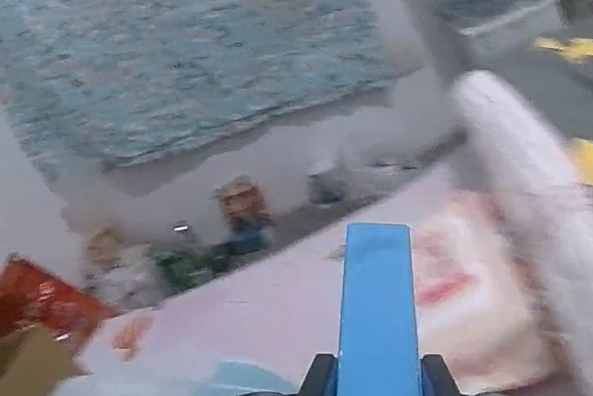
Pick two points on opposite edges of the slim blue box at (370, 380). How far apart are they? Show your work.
Physical size ~ 1.6 cm
Opposite edges: (337, 380), (421, 382)
Size in the image = sqrt((421 - 337)**2 + (382 - 380)**2) = 84 px
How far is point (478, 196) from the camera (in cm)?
44.6
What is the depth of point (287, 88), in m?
1.788
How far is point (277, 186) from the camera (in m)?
1.941
